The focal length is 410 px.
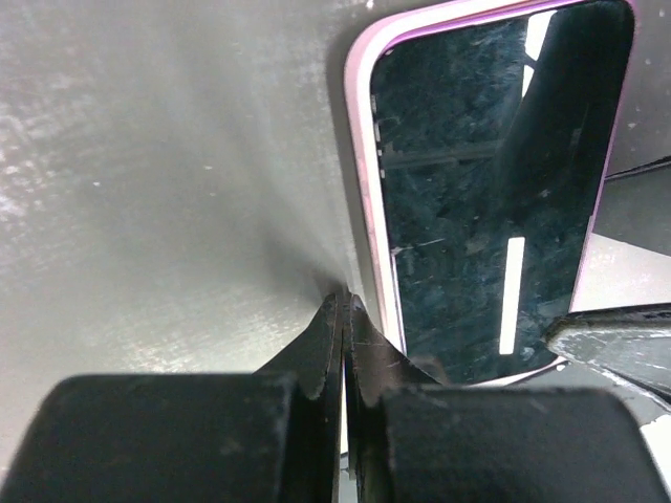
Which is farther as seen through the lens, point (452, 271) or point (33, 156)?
point (452, 271)

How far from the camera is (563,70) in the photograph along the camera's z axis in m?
0.120

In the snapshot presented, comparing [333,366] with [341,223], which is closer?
[333,366]

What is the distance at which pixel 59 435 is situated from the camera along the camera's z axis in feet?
0.103

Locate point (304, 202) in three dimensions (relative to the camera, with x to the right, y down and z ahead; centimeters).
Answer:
(-1.1, -1.5, 12.4)

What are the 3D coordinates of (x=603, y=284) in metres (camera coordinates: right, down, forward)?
(0.128, 0.016, 0.198)

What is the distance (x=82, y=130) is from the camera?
9.6cm

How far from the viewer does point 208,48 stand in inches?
3.75

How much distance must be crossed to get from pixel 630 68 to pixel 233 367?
17.2cm

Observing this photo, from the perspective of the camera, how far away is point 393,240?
5.34 inches

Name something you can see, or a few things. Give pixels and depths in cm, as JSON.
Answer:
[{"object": "phone", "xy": [482, 190], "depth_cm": 13.4}, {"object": "case", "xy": [361, 158], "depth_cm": 12.0}]

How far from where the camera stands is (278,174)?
0.117 metres

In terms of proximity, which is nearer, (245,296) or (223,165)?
(223,165)

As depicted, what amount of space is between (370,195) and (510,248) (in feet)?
0.202

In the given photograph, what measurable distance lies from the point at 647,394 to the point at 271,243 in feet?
0.372

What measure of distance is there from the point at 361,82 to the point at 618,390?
0.262m

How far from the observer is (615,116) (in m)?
0.134

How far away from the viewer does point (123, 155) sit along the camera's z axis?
0.102 meters
